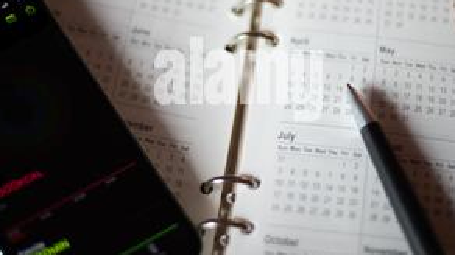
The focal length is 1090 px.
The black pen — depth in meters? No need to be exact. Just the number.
0.47
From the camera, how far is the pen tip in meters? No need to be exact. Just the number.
0.50
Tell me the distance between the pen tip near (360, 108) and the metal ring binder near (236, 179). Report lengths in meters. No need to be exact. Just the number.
0.07
